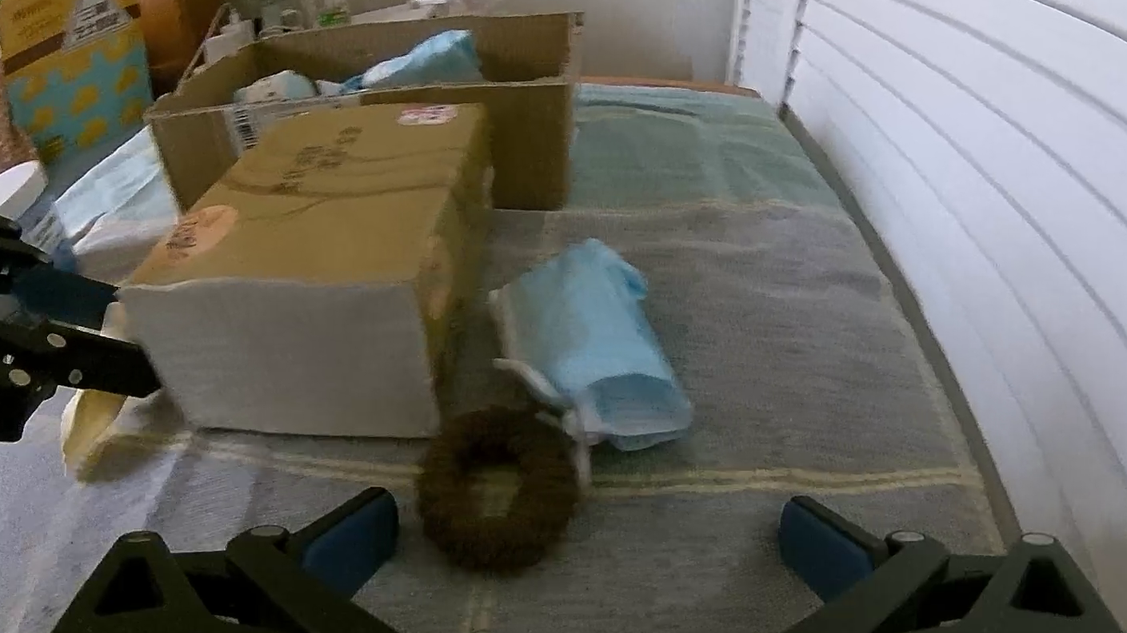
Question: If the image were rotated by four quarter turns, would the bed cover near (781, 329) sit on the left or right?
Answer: right

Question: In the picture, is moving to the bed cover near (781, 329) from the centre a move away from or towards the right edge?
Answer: towards

